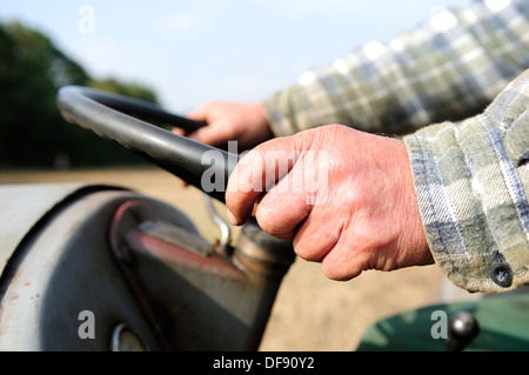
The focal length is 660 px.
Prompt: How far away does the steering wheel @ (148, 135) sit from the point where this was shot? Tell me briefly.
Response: Depth: 0.513 m.

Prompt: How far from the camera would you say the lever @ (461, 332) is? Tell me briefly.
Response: Its depth is about 0.621 m.

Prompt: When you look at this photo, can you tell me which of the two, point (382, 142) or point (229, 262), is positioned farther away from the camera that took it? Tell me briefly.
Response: Point (229, 262) is further.

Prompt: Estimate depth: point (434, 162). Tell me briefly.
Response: The depth is 0.509 m.

